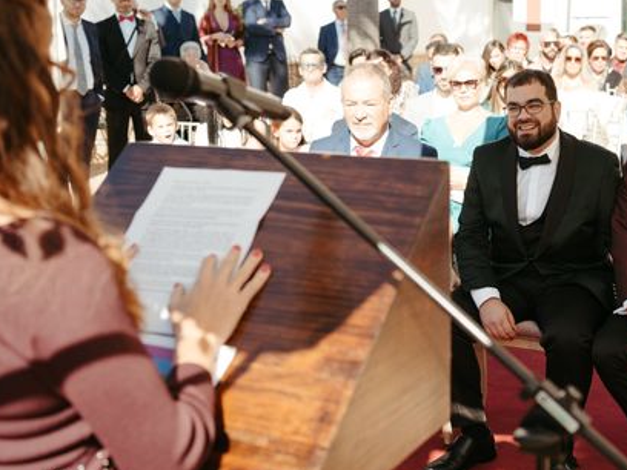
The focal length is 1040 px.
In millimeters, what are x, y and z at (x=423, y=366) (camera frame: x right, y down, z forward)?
(201, 240, 1913)

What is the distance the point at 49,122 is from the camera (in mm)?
1557

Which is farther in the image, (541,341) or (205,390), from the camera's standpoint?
(541,341)

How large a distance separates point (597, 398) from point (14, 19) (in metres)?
3.95

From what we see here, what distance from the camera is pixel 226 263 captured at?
1.84 m

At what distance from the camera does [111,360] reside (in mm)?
1465

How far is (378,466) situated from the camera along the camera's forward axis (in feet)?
5.82

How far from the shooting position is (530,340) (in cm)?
420

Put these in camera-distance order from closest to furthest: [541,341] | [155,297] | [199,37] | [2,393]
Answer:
[2,393]
[155,297]
[541,341]
[199,37]

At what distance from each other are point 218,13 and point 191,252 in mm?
10452

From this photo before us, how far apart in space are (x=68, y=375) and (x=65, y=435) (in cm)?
16

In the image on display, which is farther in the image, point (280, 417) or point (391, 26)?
point (391, 26)

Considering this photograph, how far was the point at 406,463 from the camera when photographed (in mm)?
4324

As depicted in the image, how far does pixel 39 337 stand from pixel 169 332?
1.23 ft

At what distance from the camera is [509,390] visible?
16.4 feet

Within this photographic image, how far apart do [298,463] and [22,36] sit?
2.41ft

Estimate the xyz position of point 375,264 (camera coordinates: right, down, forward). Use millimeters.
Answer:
(107, 51, 1795)

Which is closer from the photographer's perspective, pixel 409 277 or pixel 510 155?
pixel 409 277

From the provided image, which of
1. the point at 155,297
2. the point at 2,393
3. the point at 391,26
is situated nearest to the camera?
the point at 2,393

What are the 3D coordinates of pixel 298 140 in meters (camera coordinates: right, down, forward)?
(-0.09, -0.59, 6.49)

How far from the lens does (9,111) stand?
1.51 meters

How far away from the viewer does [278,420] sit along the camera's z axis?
5.35 feet

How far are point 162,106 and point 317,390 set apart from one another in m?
5.75
